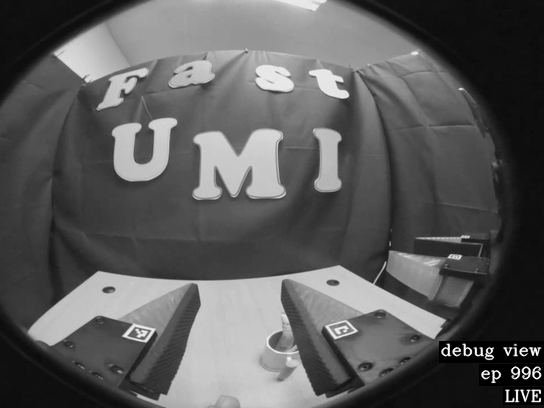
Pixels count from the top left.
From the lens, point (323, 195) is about 836 mm away.
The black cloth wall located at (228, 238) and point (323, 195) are 487 mm apart.
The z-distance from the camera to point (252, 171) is 754 mm.
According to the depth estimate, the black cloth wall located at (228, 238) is 733 mm from the camera.
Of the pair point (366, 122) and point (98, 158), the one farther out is point (366, 122).
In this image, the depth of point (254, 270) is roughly 763 mm.
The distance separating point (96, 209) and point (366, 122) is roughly 1598 mm.
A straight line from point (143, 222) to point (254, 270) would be 557 mm long.
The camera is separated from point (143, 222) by 641 mm.
